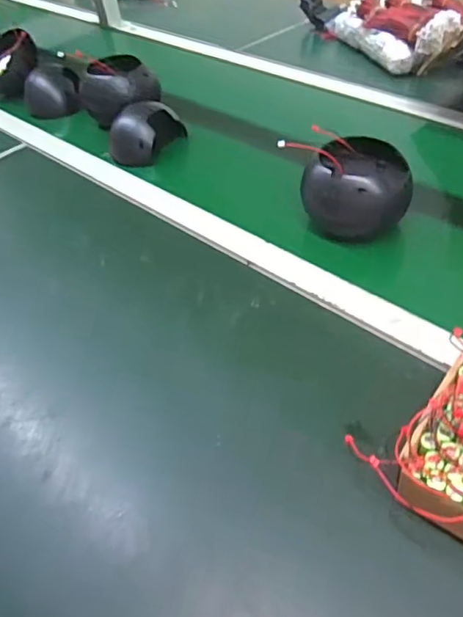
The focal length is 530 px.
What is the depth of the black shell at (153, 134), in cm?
83.6
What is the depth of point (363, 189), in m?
0.607
